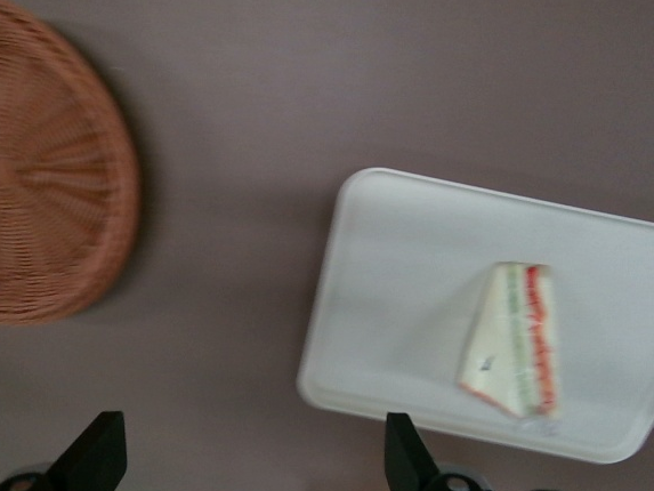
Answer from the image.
Which way should you move, and how far in each direction, so you point directly at the reddish-brown wicker basket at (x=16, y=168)? I need it in inches. Reply in plain English.
Answer:
Roughly 10.0 inches left and 4.4 inches up.
To grab the cream tray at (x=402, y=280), do I steer left or right? Reply in plain English.
Answer:
right
What is the current distance between the fingertips and the sandwich? I need it in inches. Reply in plain English.
Answer:
Close to 12.9 inches.
How far forward must the end effector still travel before its fingertips come level with the cream tray? I need it in inches. Reply in plain English.
Answer:
Roughly 11.1 inches ahead of the tips.
how far away is the reddish-brown wicker basket from the camera in this shot
I need it in inches. Reply in plain English.
Answer:
The camera is 16.8 inches from the reddish-brown wicker basket.
